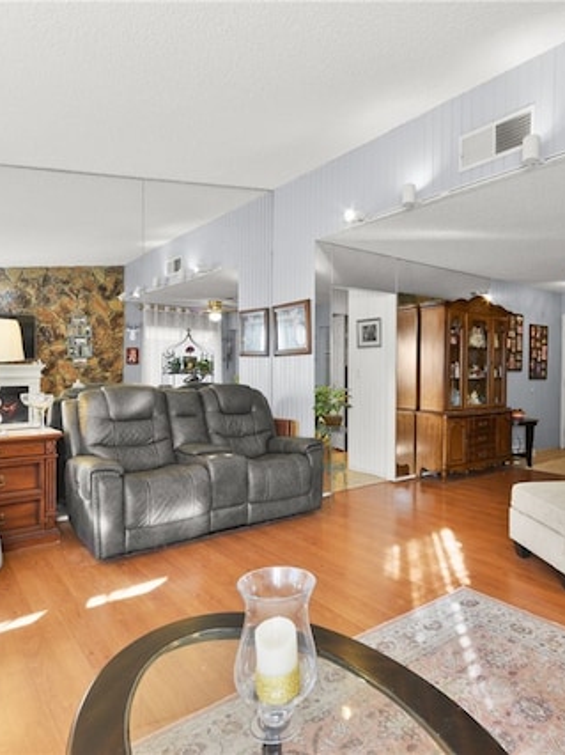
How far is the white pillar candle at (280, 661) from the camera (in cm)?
110.8
